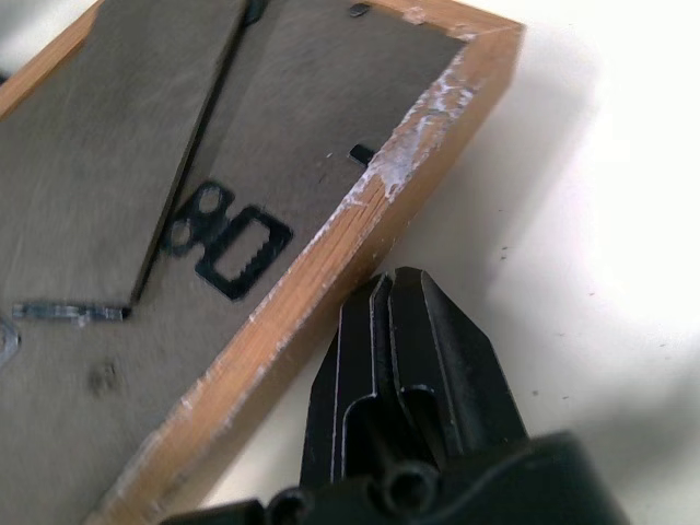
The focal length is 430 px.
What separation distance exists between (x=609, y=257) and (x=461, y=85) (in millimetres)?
56

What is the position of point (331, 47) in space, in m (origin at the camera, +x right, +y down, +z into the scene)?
(-0.003, -0.059, 0.119)

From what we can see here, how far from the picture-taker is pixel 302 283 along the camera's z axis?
8.9 cm

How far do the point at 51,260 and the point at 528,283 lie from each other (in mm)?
123

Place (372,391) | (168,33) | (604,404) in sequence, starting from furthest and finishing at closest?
(168,33)
(604,404)
(372,391)

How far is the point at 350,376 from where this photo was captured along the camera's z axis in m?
0.070

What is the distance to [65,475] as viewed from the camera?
0.092 meters

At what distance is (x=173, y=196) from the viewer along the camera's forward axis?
11.6cm

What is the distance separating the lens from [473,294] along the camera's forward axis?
0.354 ft

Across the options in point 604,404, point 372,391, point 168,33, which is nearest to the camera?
point 372,391

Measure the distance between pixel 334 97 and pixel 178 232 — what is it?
2.00 inches

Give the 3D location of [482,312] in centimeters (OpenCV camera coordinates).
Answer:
(3.4, 1.2, 10.6)

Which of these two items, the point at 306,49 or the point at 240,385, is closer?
the point at 240,385

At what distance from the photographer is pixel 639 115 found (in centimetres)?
12.1

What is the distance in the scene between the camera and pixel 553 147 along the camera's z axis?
119mm

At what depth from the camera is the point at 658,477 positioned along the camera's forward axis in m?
0.088

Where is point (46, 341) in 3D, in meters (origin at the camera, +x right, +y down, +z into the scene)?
(-0.072, 0.019, 0.104)

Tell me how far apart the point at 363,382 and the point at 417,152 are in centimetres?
5.2

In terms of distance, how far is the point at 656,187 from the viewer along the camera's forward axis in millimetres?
112

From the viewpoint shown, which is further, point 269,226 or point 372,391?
point 269,226

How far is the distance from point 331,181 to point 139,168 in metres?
0.058

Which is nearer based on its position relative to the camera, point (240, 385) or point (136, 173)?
point (240, 385)
